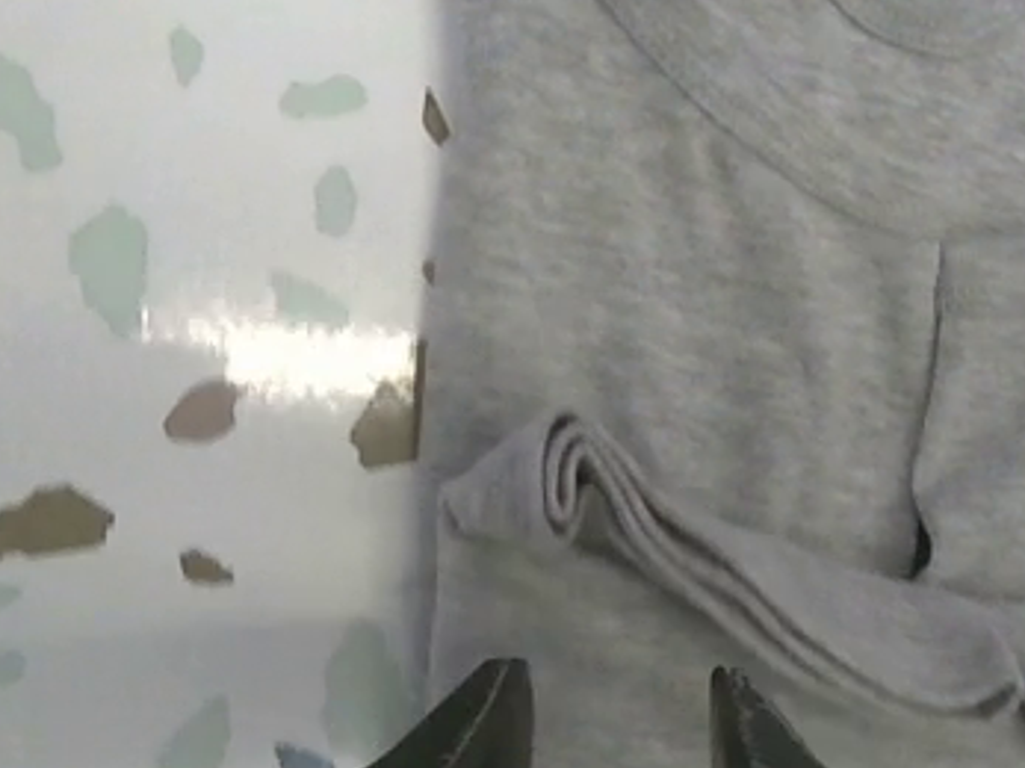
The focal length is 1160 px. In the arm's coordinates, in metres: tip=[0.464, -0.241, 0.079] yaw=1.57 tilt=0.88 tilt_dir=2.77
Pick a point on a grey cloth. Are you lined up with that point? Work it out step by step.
Grey cloth: at (881, 96)
Spot straight below the gripper: (510, 633)
Gap right in the image ≈ 0.082 m
Gap up in the image ≈ 0.103 m
Image right, in the arm's axes = (cos(yaw), sin(yaw)) = (cos(1.57), sin(1.57)) = (0.001, 1.000)
Image up, in the arm's axes = (-sin(yaw), cos(yaw)) = (-1.000, 0.001)
Move = gap right × image right + gap up × image up = 0.082 × (0.001, 1.000) + 0.103 × (-1.000, 0.001) = (-0.103, 0.082) m
Target = tip + move = (0.464, -0.241) + (-0.103, 0.082) = (0.361, -0.159) m
Length of the move = √((-0.103)² + 0.082²) = 0.132 m
Lined up (within 0.02 m)? 0.132 ≥ 0.02, so no
